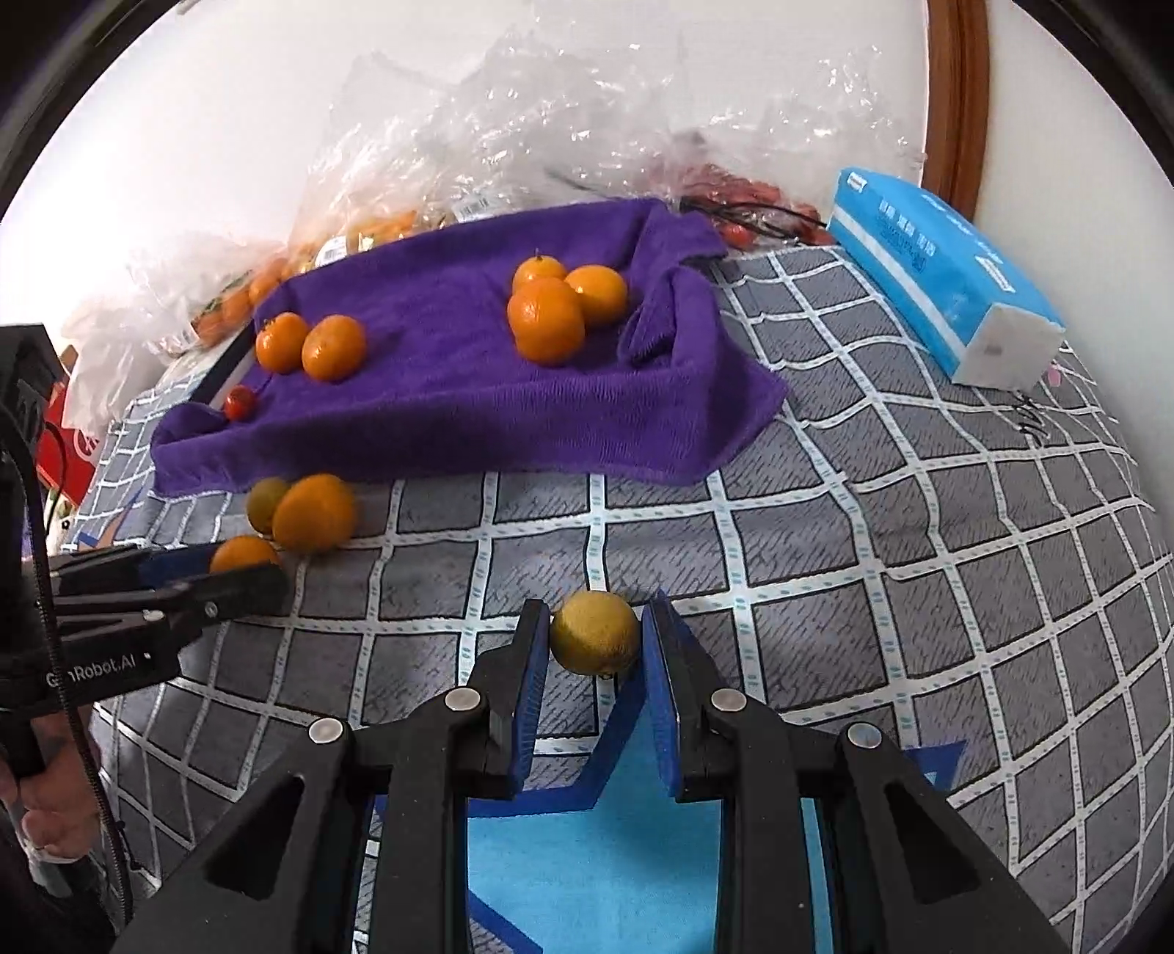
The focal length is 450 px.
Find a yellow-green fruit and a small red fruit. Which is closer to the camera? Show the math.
Yellow-green fruit: at (596, 627), depth ≈ 11.2 cm
Small red fruit: at (242, 402), depth ≈ 21.8 cm
Compare the depths: 11.2 < 21.8
Closer to the camera: yellow-green fruit
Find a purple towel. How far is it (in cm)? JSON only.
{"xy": [662, 398], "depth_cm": 14.5}
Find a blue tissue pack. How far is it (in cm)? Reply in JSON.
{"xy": [894, 213], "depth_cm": 17.1}
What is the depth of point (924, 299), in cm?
17.0
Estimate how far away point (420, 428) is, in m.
0.161
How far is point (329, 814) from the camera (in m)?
0.045
